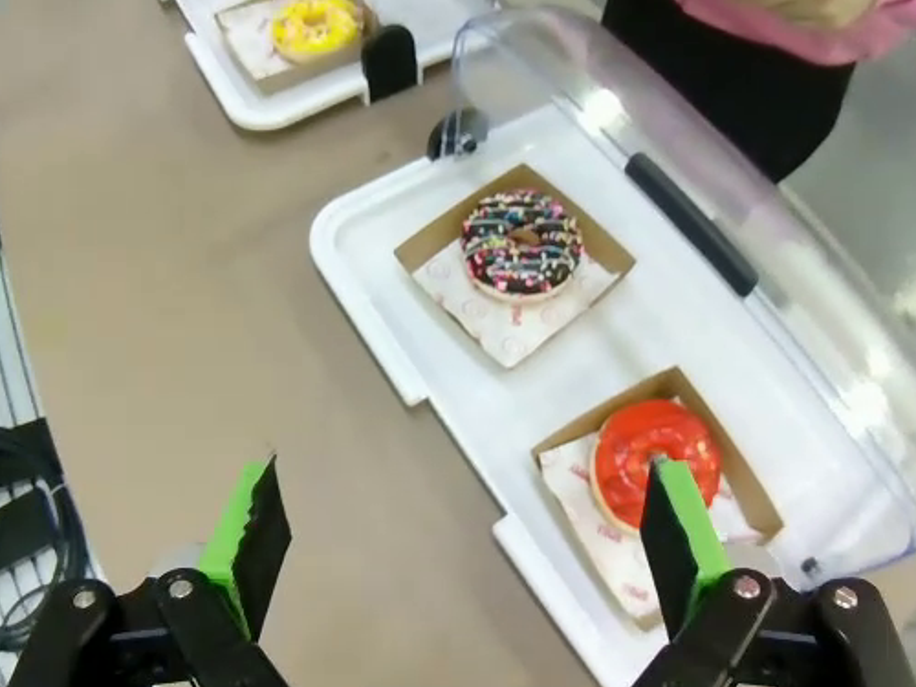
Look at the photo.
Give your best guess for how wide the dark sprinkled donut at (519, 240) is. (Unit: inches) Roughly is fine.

approx. 4 inches

